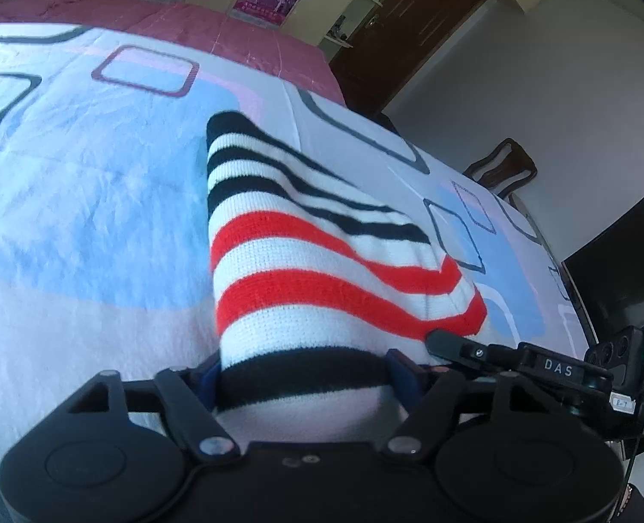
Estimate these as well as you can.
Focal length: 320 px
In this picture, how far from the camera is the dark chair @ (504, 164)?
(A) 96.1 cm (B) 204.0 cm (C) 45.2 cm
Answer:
(B) 204.0 cm
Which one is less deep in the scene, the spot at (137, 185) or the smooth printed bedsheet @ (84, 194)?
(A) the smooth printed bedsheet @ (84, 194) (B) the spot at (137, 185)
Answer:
(A) the smooth printed bedsheet @ (84, 194)
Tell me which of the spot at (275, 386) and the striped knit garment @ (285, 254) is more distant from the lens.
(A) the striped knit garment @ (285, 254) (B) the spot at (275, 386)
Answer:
(A) the striped knit garment @ (285, 254)
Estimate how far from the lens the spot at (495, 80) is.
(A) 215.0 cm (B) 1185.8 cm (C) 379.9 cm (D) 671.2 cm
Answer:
(A) 215.0 cm
